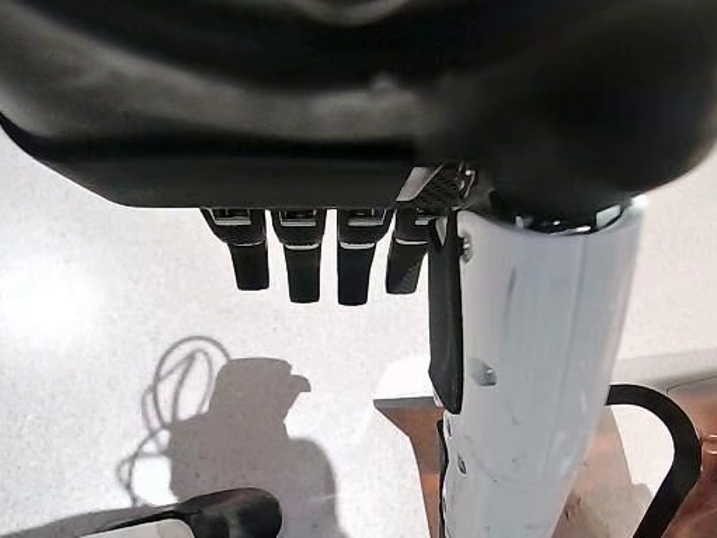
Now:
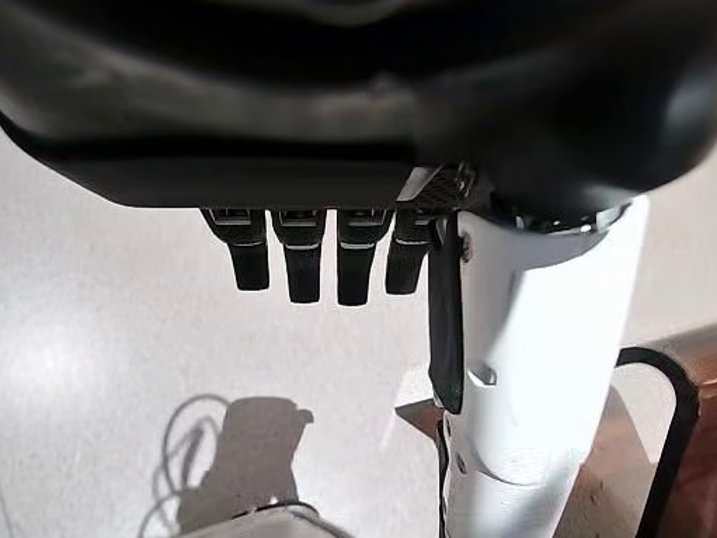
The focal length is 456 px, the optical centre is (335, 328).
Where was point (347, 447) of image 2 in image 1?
[317, 435]
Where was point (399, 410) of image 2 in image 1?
[377, 403]
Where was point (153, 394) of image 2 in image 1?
[117, 358]
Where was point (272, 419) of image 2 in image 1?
[242, 398]
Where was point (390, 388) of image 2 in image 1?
[372, 381]
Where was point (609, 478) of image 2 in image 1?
[588, 495]
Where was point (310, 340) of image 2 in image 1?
[292, 318]
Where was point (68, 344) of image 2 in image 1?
[31, 296]
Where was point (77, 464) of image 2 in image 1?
[29, 425]
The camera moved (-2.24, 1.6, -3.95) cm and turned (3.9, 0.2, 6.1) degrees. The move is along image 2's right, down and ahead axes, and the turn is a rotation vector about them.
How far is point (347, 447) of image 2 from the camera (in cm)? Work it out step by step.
In image 1: (317, 435)
Lens distortion: small
Without the rotation = (317, 435) rotated by (-3.9, -0.2, -6.1) degrees = (328, 470)
Disparity in y = 470 − 447 = 23 px
Pixels from centre = 470 − 328 = 142 px
Depth = (focal length × move down − pixels from centre × move ahead) / disparity = (456 × 1.6 − 142 × (-3.95)) / 23 = (729.6 − (-560.9)) / 23 = 1290.5 / 23 = 56.1 cm
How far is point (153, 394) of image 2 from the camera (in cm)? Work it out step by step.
In image 1: (117, 358)
Lens distortion: small
Without the rotation = (117, 358) rotated by (-3.9, -0.2, -6.1) degrees = (119, 413)
Disparity in x = 119 − 153 = -34 px
Pixels from centre = 119 − 335 = -216 px
Depth = (focal length × move right − pixels from centre × move ahead) / disparity = (456 × (-2.24) − (-216) × (-3.95)) / (-34) = (-1021.44 − 853.2) / (-34) = -1874.64 / (-34) = 55.1 cm
